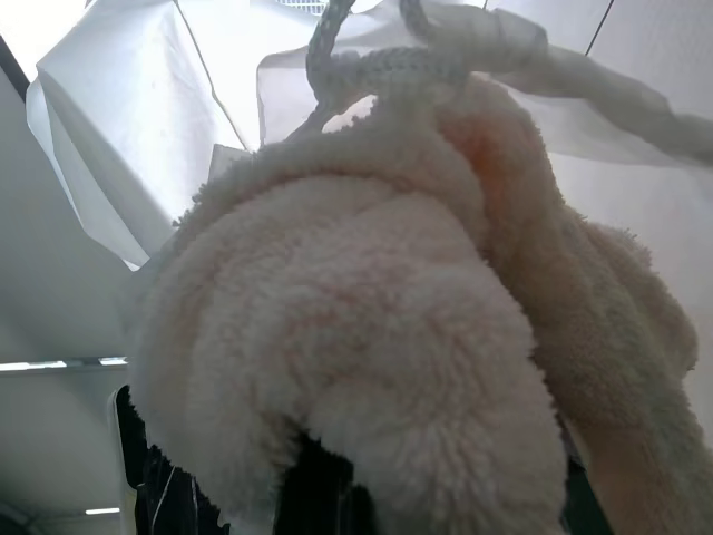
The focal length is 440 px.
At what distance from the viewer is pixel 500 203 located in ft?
0.235

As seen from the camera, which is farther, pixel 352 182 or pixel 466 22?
pixel 466 22

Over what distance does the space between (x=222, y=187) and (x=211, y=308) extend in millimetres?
18

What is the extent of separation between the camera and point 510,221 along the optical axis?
2.86 inches

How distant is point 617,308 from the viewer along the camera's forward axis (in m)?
0.081

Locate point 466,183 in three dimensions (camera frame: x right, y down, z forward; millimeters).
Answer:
(17, -13, 66)

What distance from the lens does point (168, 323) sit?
0.061m

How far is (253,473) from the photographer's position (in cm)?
5.8

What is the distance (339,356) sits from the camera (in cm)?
5.4

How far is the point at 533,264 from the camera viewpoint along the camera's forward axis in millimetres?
76

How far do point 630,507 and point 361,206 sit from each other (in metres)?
0.074

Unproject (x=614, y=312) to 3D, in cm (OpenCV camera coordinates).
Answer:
(4.9, 0.8, 8.1)

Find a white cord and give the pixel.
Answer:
[368, 60]

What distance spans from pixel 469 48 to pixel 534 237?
4.5 cm

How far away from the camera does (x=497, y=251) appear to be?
2.89 inches

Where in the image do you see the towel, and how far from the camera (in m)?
(368,336), 0.053 m

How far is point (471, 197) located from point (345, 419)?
0.037 meters
